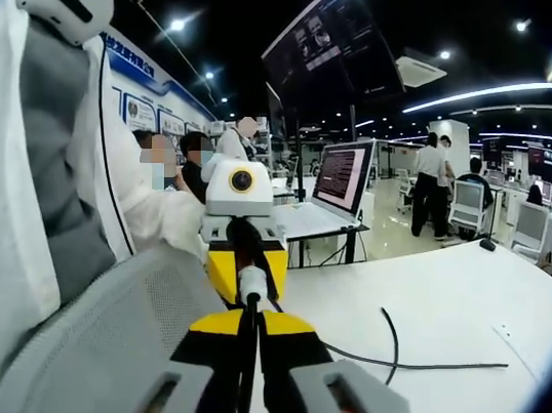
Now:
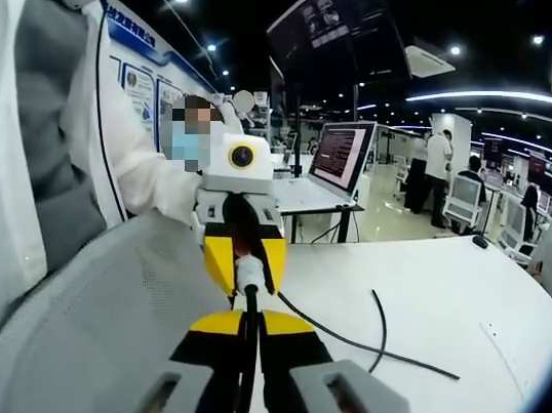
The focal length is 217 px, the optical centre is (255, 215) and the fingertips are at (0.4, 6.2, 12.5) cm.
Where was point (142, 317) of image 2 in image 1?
[152, 344]
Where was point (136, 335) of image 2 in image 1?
[147, 361]
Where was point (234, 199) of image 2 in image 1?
[237, 221]
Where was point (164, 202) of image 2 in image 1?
[172, 232]
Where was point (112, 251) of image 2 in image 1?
[122, 282]
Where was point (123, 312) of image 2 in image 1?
[134, 340]
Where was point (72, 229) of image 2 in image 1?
[83, 262]
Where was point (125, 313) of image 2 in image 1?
[136, 341]
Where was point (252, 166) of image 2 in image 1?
[252, 189]
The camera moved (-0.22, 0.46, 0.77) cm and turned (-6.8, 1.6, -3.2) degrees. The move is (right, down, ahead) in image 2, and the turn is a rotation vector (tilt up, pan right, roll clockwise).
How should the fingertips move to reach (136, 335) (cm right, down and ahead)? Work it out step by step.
Same point in image 1: (147, 361)
Lens distortion: too large to triangulate
Depth by eye ≈ 20.8 cm
Right of the camera ≈ -14.7 cm
Down from the camera ≈ 14.9 cm
Offset = (right, down, depth) - fingertips = (-14.7, 14.9, 20.8) - (0.4, 6.2, 12.5) = (-15.1, 8.7, 8.3) cm
Between the fingers? no
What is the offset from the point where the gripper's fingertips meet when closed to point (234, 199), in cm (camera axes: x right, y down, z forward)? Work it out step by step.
Same point in image 1: (237, 221)
Lens distortion: small
Corrected for the turn = (237, 221) rotated by (6.8, -1.6, 3.2) degrees = (231, 194)
Shift in y = 194 - 199 = -5 px, too small to triangulate
Depth by eye ≈ 22.6 cm
Right of the camera = (x - centre x) * depth / focal length = (234 - 255) * 22.6 / 217 = -2.2 cm
Down from the camera = (y - centre y) * depth / focal length = (199 - 215) * 22.6 / 217 = -1.7 cm
Offset = (right, down, depth) - fingertips = (-2.2, -1.7, 22.6) - (0.4, 6.2, 12.5) = (-2.6, -7.9, 10.1) cm
Between the fingers? no
